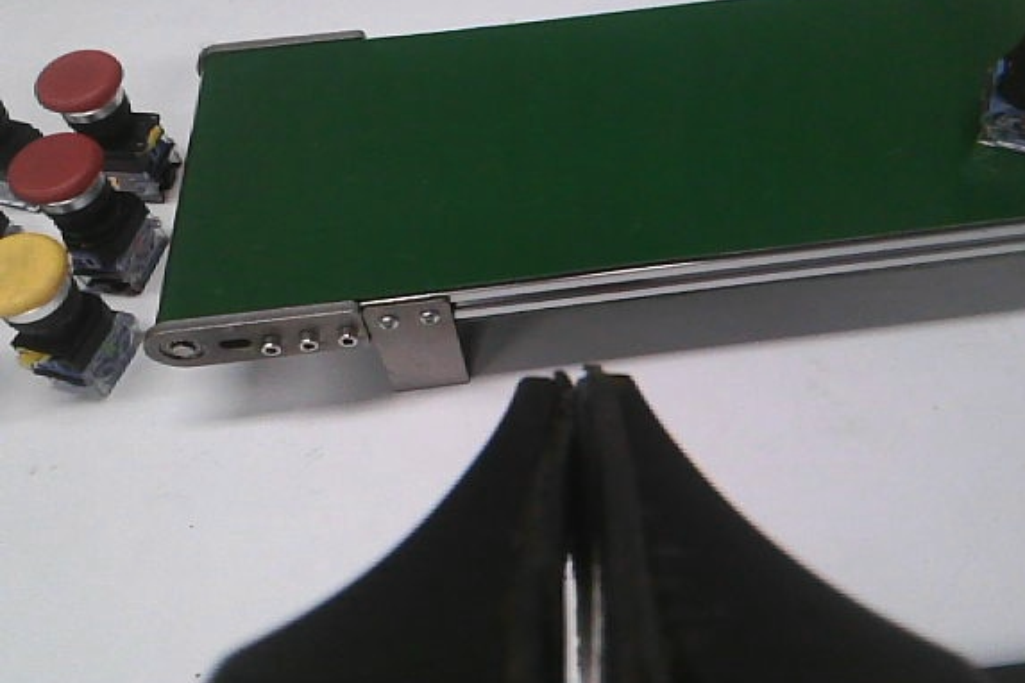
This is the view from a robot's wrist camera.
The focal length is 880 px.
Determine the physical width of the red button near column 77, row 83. 3.7 cm
